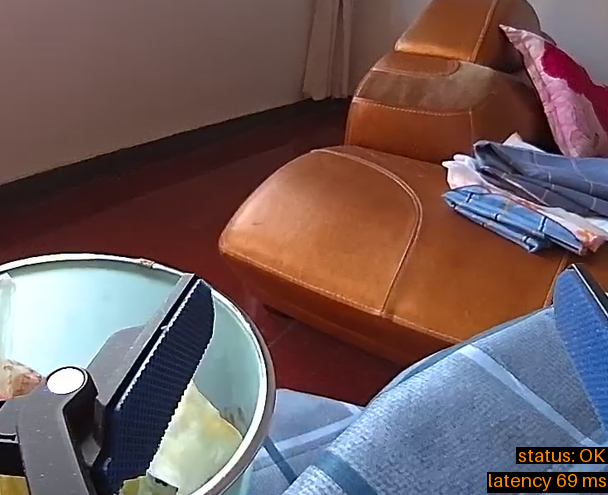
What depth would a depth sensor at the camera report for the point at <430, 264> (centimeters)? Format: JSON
{"result_cm": 86.6}
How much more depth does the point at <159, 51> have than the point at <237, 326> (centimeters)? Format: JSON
{"result_cm": 150.9}
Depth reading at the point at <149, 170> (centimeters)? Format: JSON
{"result_cm": 196.9}
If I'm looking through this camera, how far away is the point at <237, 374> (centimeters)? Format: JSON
{"result_cm": 31.3}
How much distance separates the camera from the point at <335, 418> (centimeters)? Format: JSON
{"result_cm": 55.0}
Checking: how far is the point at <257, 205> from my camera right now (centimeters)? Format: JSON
{"result_cm": 103.2}
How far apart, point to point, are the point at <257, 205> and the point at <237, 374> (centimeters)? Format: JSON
{"result_cm": 73.9}
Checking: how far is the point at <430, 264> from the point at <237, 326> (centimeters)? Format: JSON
{"result_cm": 61.8}
